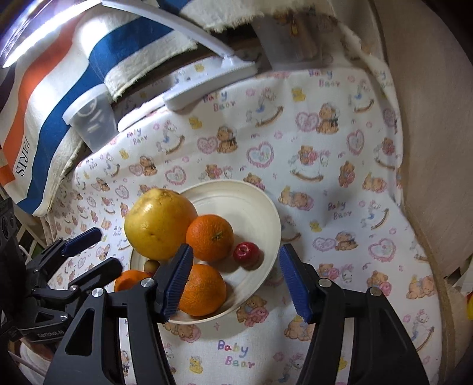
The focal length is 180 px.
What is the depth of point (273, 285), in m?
0.157
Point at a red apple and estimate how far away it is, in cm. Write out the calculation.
Pixel: (245, 254)
Opposite edges: (235, 248), (258, 260)
Apparent size = √((258 - 235)² + (260 - 248)²) = 26 px
Physical size ≈ 2.5 cm
Depth = focal length × physical size / apparent size = 180 × 2.5 / 26 = 17.3 cm
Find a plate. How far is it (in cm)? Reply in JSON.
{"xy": [252, 214], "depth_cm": 22.1}
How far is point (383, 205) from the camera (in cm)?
18.6
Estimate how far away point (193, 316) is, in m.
0.140
